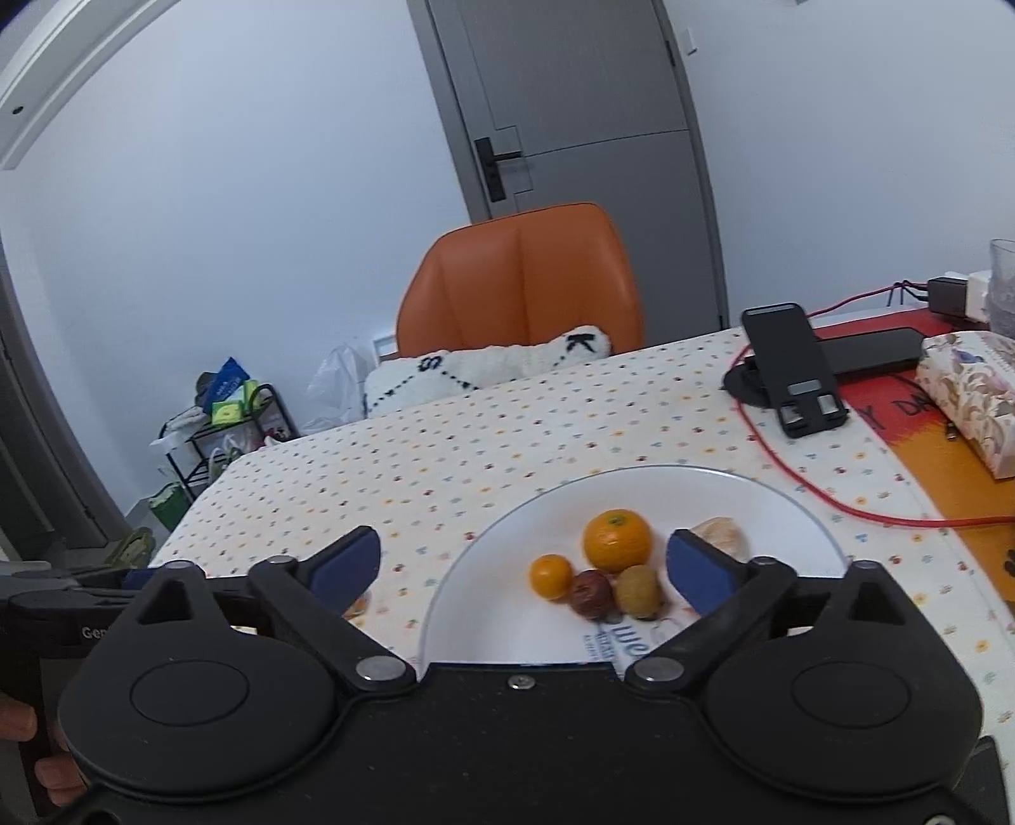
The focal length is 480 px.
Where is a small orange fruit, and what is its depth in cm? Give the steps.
Pixel: (618, 537)
Edge pixels: (584, 552), (650, 528)
Size in pixels = √((650 - 584)² + (552 - 528)²) = 70 px
Physical size ≈ 3.8 cm
Distance = focal length × physical size / size in pixels = 480 × 3.8 / 70 = 26.1 cm
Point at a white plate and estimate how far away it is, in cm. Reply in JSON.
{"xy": [484, 614], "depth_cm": 24.1}
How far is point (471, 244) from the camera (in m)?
0.852
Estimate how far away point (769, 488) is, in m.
0.234
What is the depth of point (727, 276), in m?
1.635
